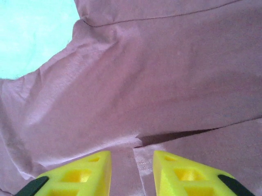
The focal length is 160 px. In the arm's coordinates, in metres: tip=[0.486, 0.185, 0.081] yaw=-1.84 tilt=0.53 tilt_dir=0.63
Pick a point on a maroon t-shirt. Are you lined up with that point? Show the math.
Maroon t-shirt: at (163, 81)
Where the gripper would land: (159, 127)
Error right in the picture: about 0.004 m
Error up in the picture: about 0.043 m
Picture right, in the arm's axes = (cos(yaw), sin(yaw)) = (cos(-1.84), sin(-1.84)) = (-0.266, -0.964)
Picture up, in the arm's axes = (-sin(yaw), cos(yaw)) = (0.964, -0.266)
Move = error right * picture right + error up * picture up = 0.004 * (-0.266, -0.964) + 0.043 * (0.964, -0.266) = (0.040, -0.015) m
New position = tip + move = (0.486, 0.185) + (0.040, -0.015) = (0.526, 0.170) m
Length of the move = sqrt(0.040^2 + (-0.015)^2) = 0.043 m
Lined up (within 0.02 m)? 0.043 >= 0.02, so no
